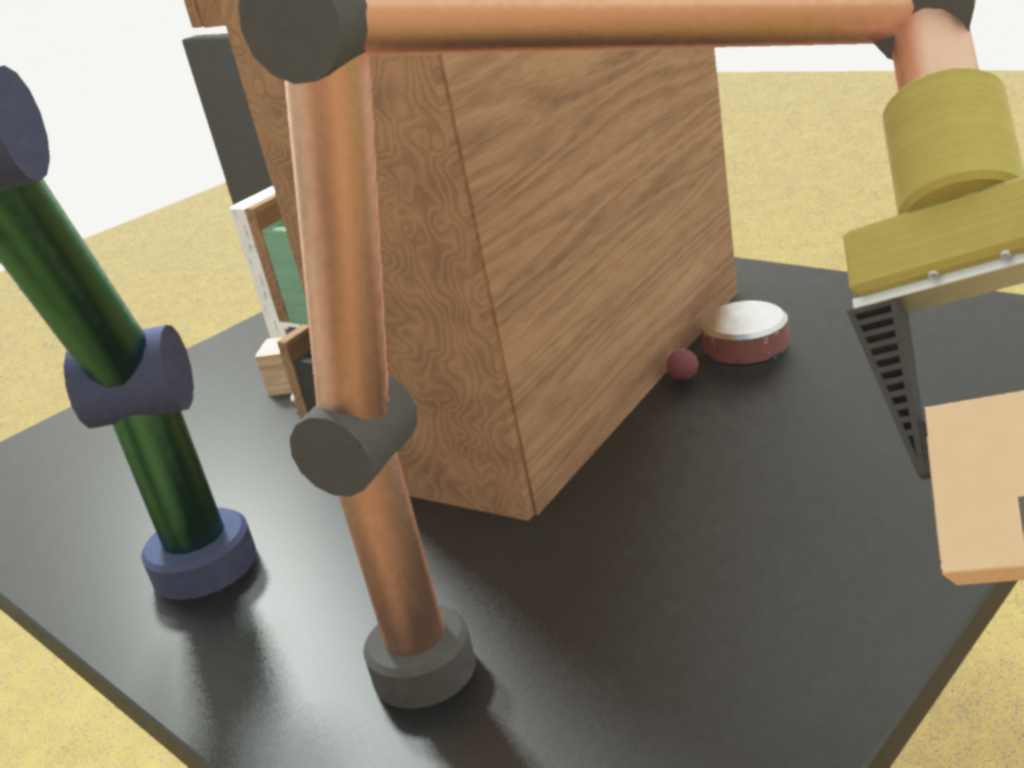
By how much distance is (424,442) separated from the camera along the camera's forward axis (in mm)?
891

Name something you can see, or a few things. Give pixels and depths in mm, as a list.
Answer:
- ball (682, 364): 1016 mm

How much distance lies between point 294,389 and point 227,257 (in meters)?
3.82

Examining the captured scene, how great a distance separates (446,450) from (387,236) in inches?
7.52

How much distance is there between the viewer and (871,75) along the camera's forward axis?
536.5 cm

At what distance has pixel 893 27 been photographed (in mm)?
579

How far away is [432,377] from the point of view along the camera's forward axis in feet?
2.78

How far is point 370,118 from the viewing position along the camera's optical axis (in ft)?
1.75

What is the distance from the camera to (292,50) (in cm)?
49.3

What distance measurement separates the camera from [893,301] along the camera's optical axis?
0.54m

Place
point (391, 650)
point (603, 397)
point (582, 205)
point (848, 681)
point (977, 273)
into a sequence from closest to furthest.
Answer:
point (977, 273)
point (848, 681)
point (391, 650)
point (582, 205)
point (603, 397)

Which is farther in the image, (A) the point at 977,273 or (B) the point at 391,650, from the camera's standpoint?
(B) the point at 391,650

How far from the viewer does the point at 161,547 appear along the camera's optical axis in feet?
2.85

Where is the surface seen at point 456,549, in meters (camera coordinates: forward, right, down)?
(0.852, -0.045, 0.134)

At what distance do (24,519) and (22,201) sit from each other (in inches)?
19.34

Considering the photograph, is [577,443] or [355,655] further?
[577,443]

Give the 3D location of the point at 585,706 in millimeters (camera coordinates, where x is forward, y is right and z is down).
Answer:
(674, 47, 206)

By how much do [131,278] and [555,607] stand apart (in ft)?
13.94
